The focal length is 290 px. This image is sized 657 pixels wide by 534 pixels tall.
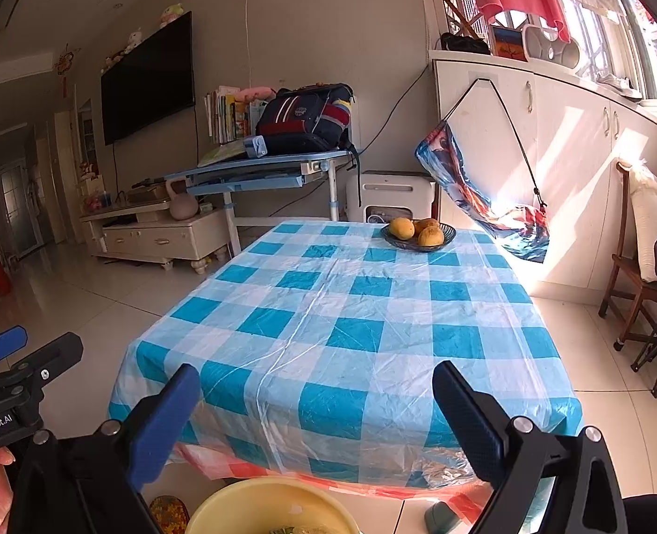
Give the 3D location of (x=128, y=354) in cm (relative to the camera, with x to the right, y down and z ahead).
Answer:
(-25.2, 10.6, 28.5)

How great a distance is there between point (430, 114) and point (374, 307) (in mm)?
1141

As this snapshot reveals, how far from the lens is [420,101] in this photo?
110.2cm

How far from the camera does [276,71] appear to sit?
123.9 centimetres

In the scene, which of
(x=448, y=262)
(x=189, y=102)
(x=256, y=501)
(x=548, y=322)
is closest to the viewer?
(x=256, y=501)

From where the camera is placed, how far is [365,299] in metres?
0.366

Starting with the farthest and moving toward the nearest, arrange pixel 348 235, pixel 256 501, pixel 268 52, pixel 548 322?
pixel 268 52 > pixel 548 322 > pixel 348 235 > pixel 256 501

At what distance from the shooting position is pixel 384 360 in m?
0.259

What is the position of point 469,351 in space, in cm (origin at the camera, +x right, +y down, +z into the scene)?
(14.2, 8.2, 25.3)

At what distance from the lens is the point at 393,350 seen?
27.0cm

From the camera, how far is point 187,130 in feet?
5.102

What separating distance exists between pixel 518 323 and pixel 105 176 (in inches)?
121.52

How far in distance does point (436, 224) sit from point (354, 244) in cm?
16.9

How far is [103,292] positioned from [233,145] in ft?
3.942

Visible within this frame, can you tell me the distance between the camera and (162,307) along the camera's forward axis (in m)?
1.190

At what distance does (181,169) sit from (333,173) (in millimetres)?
1160

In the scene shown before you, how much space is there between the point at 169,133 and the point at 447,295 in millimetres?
2006

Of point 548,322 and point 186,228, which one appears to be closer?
point 548,322

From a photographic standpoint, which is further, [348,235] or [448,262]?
[348,235]

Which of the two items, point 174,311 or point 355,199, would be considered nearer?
point 174,311

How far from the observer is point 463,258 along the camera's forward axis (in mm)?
460

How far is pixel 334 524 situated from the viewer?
27.6cm

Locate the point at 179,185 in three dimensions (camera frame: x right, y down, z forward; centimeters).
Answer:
(-80.1, -45.5, 136.8)
